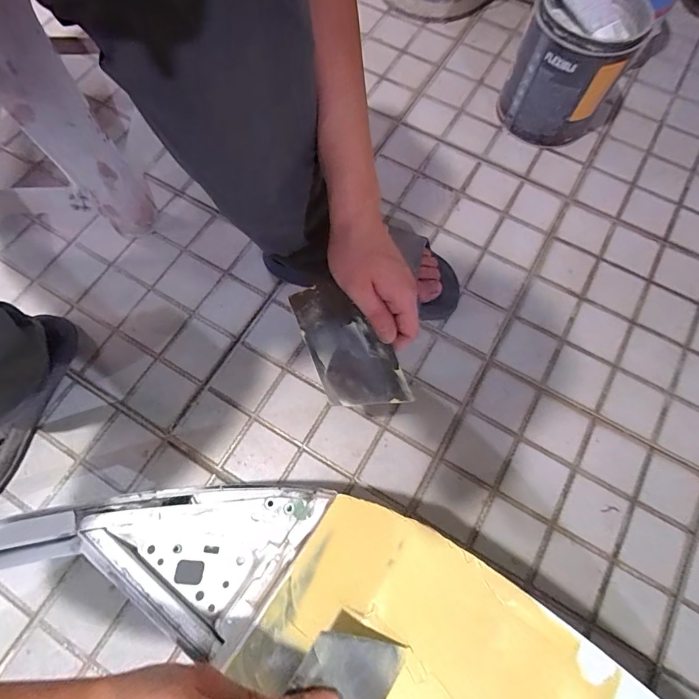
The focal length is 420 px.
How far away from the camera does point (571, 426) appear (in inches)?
21.13

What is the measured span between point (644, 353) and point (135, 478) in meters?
0.694

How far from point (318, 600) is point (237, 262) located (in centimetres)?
45.5

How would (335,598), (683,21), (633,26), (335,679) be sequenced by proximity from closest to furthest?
1. (335,679)
2. (335,598)
3. (633,26)
4. (683,21)

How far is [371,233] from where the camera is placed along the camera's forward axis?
369mm

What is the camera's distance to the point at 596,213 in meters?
0.664

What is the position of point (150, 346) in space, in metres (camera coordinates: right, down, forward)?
(-0.270, -0.004, 0.570)

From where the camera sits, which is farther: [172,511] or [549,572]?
[549,572]

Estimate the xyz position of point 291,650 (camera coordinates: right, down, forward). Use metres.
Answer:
(-0.045, 0.230, 0.321)

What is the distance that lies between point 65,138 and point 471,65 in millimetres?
675

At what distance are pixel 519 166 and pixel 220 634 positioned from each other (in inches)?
29.16

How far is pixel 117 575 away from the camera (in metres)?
0.387

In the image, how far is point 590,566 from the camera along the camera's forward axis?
493 mm

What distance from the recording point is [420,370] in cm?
57.0

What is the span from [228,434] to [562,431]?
0.424m

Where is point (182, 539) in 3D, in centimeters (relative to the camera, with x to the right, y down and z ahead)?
(-16.0, 18.3, 40.3)

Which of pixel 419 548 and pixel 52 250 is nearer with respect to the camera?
pixel 419 548

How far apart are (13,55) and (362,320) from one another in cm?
45.0

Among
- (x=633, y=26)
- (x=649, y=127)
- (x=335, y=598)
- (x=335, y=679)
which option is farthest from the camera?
(x=649, y=127)

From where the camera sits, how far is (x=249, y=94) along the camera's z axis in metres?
0.277

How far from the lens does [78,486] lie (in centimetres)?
51.0

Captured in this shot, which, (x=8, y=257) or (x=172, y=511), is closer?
(x=172, y=511)

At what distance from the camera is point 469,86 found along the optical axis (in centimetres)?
74.2
